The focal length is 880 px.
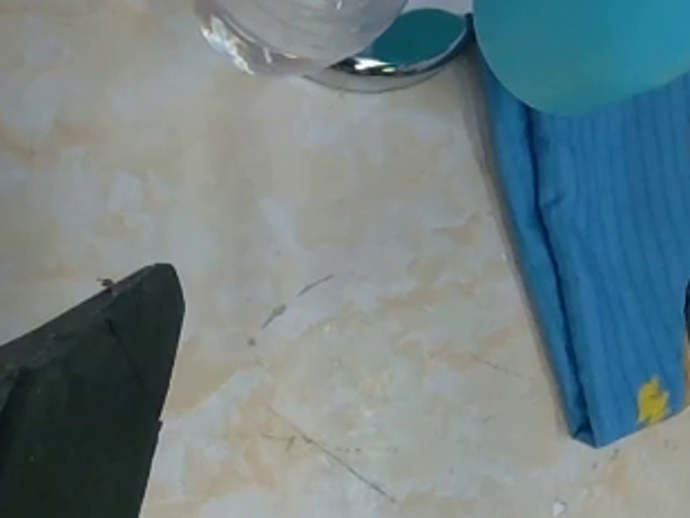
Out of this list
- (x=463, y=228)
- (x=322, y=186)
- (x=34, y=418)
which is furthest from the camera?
(x=463, y=228)

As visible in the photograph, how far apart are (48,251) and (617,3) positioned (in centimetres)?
23.9

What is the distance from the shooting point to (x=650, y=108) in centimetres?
45.3

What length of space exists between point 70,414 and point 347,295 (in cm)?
29.6

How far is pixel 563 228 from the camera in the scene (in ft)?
1.40

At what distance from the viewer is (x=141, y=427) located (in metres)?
0.14

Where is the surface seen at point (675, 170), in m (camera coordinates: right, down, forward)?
(0.180, -0.048, 0.459)

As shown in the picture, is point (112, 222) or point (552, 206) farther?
point (552, 206)

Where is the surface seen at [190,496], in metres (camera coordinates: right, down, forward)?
(-0.062, 0.097, 0.376)

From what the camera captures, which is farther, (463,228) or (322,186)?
(463,228)

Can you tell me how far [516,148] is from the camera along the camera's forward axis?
42.3cm

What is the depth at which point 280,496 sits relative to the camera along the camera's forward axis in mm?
390

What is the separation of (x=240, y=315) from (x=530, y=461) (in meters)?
0.16

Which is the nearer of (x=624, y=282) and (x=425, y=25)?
(x=425, y=25)

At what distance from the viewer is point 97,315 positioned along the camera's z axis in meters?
0.12

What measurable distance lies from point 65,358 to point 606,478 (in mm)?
395

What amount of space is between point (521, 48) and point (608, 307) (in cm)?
15.7

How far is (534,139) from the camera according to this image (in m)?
0.42

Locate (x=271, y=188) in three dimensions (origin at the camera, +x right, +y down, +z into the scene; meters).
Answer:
(-0.032, -0.032, 0.395)

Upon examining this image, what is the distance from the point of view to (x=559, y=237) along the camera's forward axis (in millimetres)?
427

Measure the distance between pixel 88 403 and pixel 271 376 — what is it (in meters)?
0.28

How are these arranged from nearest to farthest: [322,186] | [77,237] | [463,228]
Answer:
1. [77,237]
2. [322,186]
3. [463,228]

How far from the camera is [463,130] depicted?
0.43 meters
